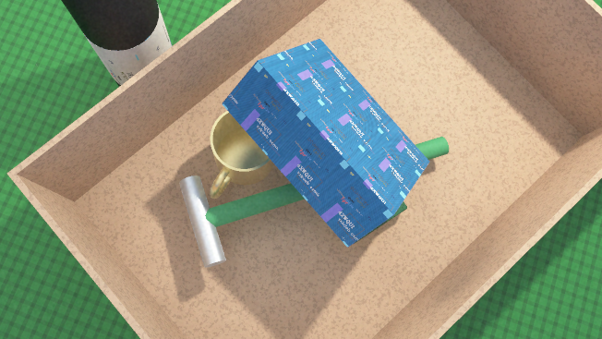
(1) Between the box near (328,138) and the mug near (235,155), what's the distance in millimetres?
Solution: 212 mm
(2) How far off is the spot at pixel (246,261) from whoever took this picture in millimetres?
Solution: 657 mm
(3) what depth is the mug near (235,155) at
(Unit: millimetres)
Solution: 683 mm
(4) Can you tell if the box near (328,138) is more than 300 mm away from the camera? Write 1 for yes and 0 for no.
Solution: 1
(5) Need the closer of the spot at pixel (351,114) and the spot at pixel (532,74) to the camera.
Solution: the spot at pixel (351,114)
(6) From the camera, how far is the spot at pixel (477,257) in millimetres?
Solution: 608 mm
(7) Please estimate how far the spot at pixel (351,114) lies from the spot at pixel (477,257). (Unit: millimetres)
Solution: 227 mm
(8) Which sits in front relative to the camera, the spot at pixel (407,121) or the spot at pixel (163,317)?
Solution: the spot at pixel (163,317)
